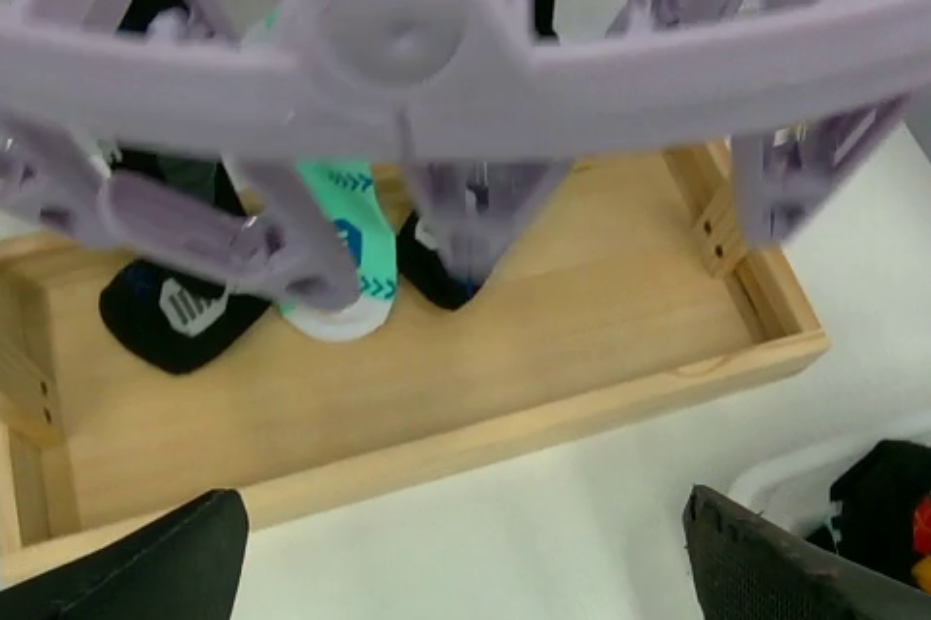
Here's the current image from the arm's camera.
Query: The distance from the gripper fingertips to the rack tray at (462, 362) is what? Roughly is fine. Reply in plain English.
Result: Right now, the rack tray at (462, 362) is 42cm from the gripper tips.
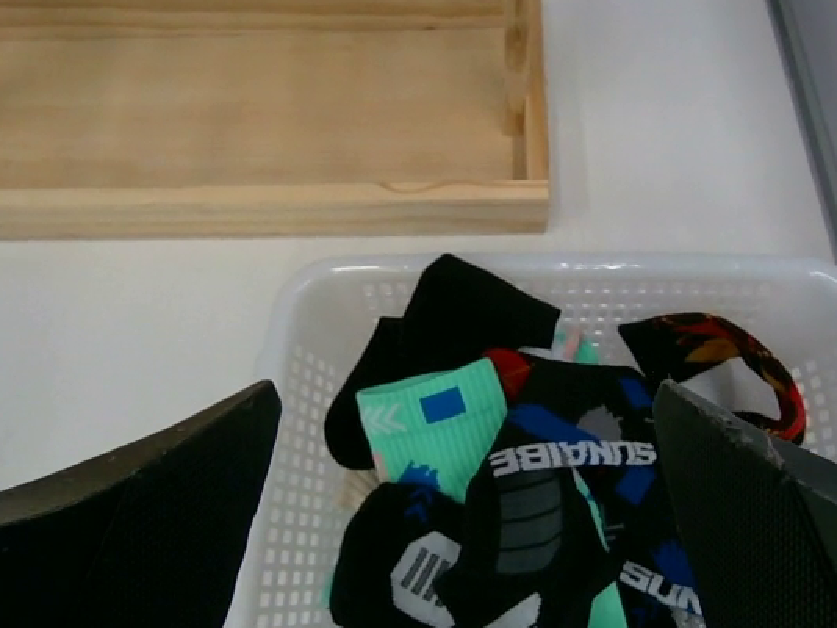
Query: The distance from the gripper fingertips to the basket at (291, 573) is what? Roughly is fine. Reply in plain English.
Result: Right now, the basket at (291, 573) is 23cm from the gripper tips.
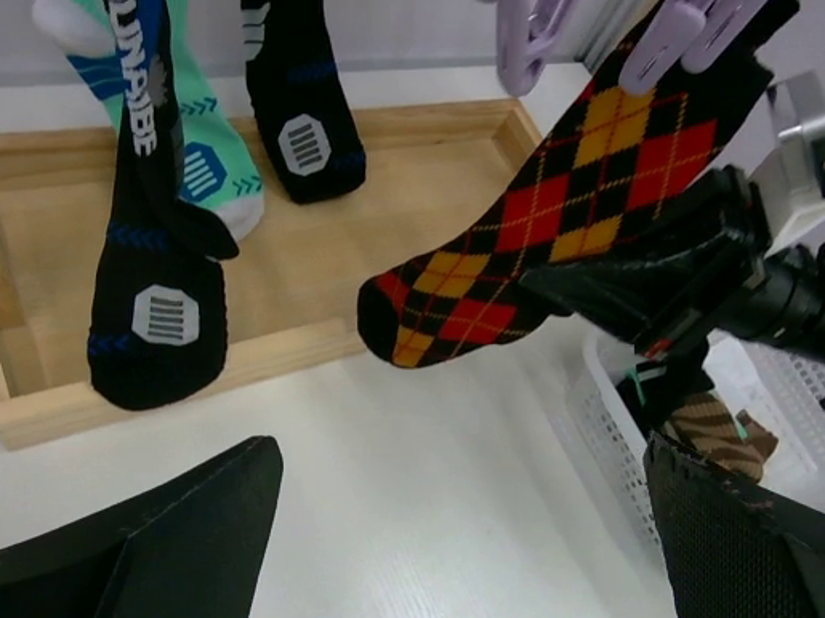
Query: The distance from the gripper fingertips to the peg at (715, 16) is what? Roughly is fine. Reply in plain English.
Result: Right now, the peg at (715, 16) is 22cm from the gripper tips.
